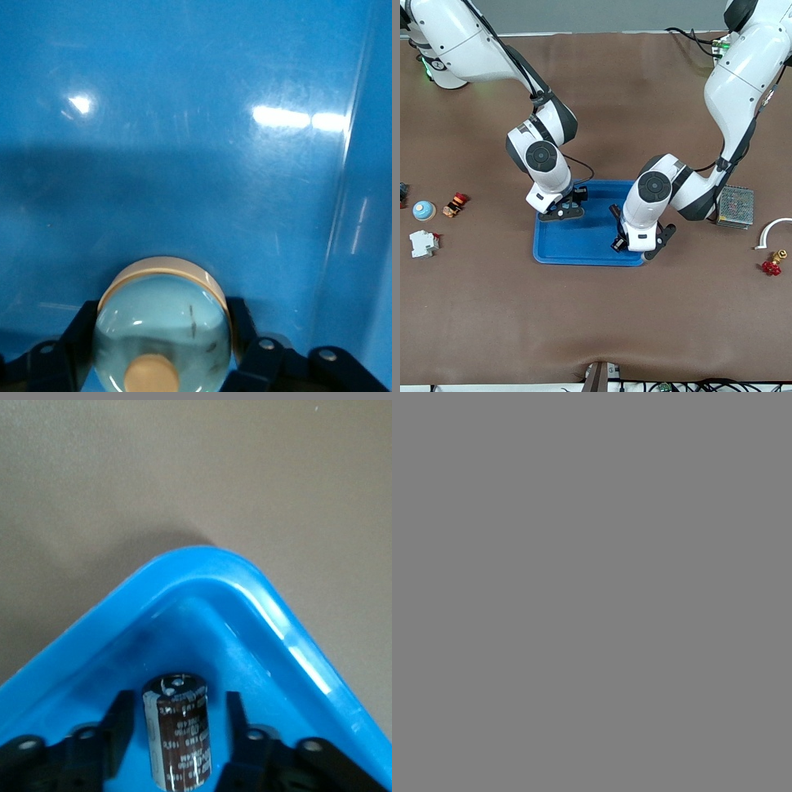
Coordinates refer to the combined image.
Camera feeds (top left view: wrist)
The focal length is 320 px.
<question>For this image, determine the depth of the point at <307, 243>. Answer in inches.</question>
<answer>It's about 5.8 inches away.</answer>
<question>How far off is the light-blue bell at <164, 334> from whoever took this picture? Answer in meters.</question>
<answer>Roughly 0.116 meters from the viewpoint.</answer>
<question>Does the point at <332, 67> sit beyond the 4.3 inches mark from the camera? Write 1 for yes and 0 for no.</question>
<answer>1</answer>
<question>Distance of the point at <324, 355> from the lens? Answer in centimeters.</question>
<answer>I'd estimate 10.4 centimeters.</answer>
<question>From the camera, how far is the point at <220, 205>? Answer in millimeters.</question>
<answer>147 millimeters or so.</answer>
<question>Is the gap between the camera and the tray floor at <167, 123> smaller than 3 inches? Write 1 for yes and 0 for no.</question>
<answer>0</answer>
